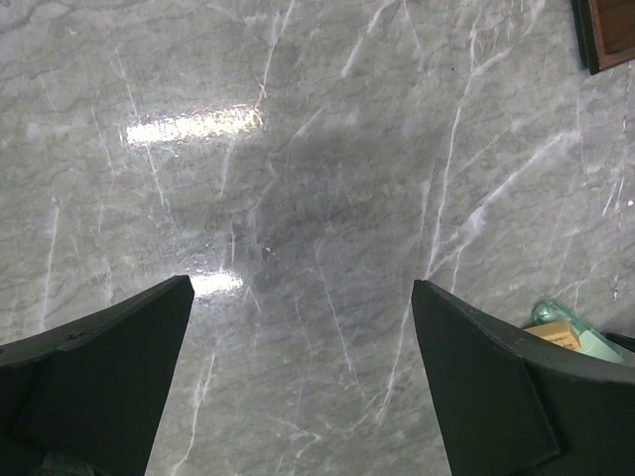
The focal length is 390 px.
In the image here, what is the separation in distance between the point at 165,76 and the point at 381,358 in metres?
0.230

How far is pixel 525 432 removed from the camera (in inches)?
2.74

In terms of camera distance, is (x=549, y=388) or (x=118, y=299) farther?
(x=118, y=299)

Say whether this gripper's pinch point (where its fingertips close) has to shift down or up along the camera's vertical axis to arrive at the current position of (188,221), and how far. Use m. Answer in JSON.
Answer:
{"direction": "up", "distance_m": 0.029}

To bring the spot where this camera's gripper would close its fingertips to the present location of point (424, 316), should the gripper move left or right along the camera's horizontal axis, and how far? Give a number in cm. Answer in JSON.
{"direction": "right", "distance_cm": 4.4}

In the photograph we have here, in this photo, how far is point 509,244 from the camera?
0.273m

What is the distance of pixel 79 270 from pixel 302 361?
0.154 meters

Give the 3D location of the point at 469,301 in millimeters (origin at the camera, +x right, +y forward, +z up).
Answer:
(111, 279, -44)

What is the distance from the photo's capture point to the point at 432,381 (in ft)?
0.409

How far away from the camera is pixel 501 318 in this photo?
0.287 metres

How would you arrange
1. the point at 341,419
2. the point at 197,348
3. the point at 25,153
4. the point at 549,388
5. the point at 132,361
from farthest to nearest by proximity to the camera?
the point at 341,419 → the point at 197,348 → the point at 25,153 → the point at 132,361 → the point at 549,388

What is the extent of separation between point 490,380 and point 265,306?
189 millimetres

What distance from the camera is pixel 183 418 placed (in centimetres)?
26.8

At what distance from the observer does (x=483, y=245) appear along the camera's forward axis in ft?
0.889

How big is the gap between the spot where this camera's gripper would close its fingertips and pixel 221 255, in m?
0.111

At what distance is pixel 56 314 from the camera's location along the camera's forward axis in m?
0.239

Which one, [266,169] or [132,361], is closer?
[132,361]

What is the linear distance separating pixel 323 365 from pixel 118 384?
0.634 feet

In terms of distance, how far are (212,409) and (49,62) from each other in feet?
0.769

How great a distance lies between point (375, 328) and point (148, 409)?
0.606 feet

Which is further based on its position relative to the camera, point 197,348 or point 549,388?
point 197,348

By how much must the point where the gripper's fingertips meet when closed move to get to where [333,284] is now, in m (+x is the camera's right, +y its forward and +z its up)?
(0.018, 0.112, -0.012)

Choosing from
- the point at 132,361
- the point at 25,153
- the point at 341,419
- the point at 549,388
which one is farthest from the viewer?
the point at 341,419

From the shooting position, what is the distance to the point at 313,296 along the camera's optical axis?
26.1 centimetres

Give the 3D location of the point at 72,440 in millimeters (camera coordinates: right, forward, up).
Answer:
(-50, 79, -41)

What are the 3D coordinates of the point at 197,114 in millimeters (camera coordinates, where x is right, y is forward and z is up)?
(-69, 225, 73)

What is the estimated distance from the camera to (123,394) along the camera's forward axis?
9.9cm
